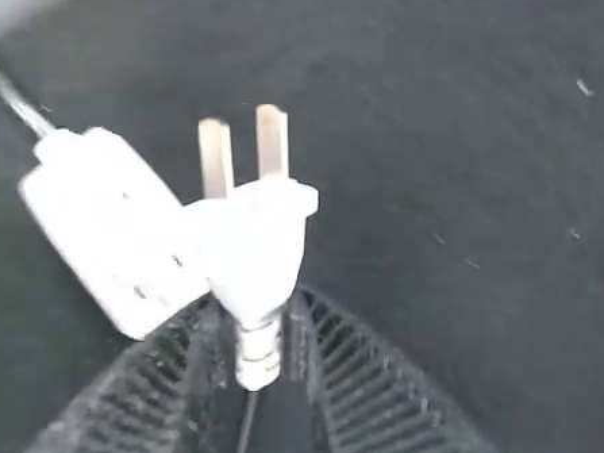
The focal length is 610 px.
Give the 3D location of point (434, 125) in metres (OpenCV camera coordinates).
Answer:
(0.039, -0.030, 0.183)

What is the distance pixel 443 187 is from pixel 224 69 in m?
0.07

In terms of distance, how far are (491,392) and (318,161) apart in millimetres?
83

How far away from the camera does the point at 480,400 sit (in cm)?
17.5

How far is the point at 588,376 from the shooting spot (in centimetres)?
17.8

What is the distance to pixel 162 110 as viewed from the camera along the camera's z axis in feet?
0.58

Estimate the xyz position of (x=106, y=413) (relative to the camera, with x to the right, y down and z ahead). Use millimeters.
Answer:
(-29, 28, 91)

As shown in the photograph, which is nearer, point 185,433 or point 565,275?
point 185,433

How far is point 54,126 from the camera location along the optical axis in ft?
0.57

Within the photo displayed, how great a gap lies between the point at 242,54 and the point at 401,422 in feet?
0.41

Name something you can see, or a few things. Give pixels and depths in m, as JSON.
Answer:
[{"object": "white outlet socket", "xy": [107, 230], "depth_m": 0.155}]

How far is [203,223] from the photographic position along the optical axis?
113mm

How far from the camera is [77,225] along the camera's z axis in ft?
0.51

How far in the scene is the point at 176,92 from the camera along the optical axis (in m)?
0.18

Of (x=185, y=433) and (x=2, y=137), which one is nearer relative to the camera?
(x=185, y=433)

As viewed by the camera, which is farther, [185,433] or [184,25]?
[184,25]

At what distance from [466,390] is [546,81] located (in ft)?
0.31

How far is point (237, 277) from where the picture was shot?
0.12m
